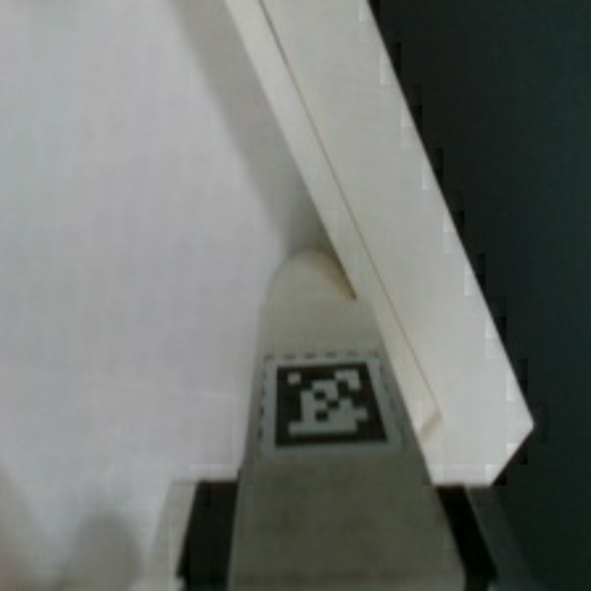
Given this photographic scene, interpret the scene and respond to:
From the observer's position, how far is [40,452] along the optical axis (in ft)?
0.493

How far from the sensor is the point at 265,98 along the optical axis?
131 mm

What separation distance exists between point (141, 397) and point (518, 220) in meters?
0.134

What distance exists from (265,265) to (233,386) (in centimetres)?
2.8

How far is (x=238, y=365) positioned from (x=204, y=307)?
0.016 meters

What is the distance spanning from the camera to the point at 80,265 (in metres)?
0.139

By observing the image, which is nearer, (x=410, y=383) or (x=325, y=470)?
(x=325, y=470)

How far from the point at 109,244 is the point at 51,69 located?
3.4 centimetres

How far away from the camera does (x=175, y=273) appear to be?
0.460ft

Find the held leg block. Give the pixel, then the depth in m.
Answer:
(323, 331), 0.096 m

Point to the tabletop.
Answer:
(133, 238)

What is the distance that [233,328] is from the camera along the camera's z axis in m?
0.144

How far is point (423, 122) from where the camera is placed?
0.443 feet

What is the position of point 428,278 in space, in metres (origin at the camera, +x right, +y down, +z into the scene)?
(0.035, -0.002, 0.114)

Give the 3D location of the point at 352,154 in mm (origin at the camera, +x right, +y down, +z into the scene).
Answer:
(14, -20, 109)

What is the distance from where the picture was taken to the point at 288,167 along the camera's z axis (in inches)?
5.31

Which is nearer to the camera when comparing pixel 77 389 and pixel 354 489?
pixel 354 489

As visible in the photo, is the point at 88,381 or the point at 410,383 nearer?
the point at 410,383

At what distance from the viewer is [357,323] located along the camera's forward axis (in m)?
0.098
